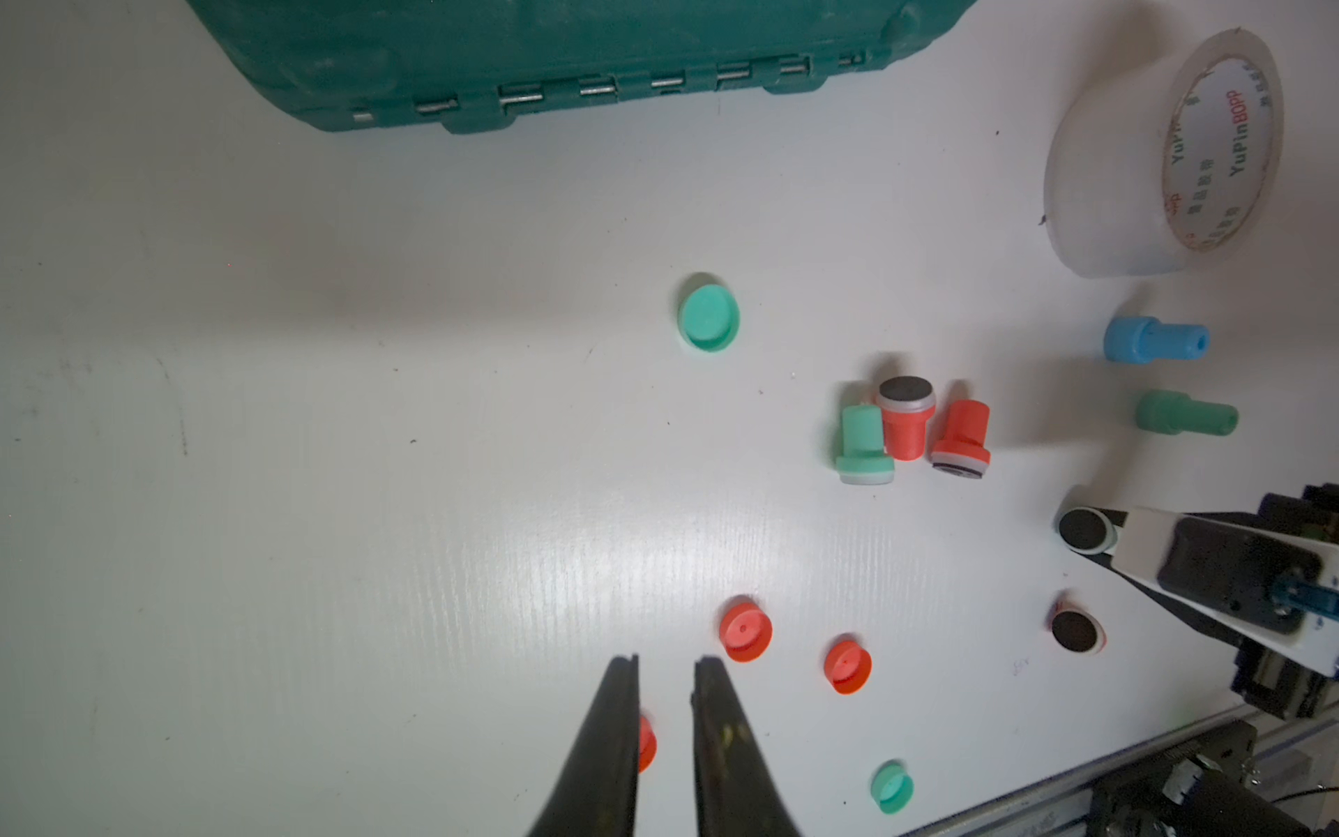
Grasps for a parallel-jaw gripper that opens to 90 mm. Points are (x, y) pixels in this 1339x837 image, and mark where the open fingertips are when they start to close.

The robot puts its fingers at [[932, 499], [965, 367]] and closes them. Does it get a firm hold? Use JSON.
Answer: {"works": true}

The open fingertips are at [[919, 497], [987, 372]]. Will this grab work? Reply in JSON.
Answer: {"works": true}

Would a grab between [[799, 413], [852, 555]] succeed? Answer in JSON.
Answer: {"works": false, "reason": "slips"}

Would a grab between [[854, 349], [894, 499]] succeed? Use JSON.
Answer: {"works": true}

